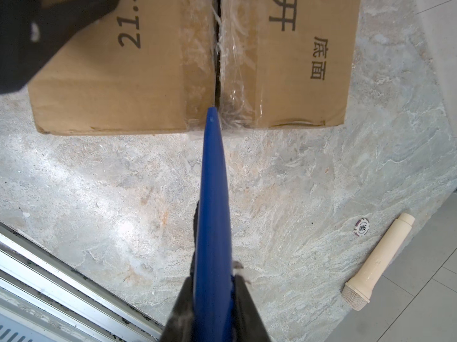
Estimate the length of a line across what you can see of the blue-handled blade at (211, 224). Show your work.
Actual span ≈ 1.3 cm
Edges: (198, 224), (230, 224)
Span in pixels = 230 − 198 = 32 px
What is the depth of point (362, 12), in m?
0.362
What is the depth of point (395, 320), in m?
0.506
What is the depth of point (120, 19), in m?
0.113
